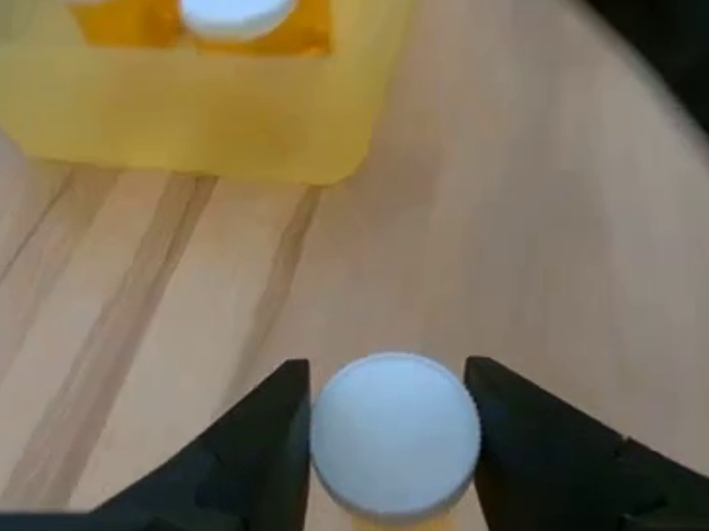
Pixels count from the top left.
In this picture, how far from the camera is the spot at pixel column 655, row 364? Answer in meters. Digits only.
0.206
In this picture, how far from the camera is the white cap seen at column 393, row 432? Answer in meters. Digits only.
0.094
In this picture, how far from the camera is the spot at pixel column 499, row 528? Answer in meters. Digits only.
0.089
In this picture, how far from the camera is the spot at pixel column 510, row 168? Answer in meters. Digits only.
0.265
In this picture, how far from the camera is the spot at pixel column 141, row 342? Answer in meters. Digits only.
0.224
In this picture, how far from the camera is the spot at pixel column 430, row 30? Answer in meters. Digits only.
0.332
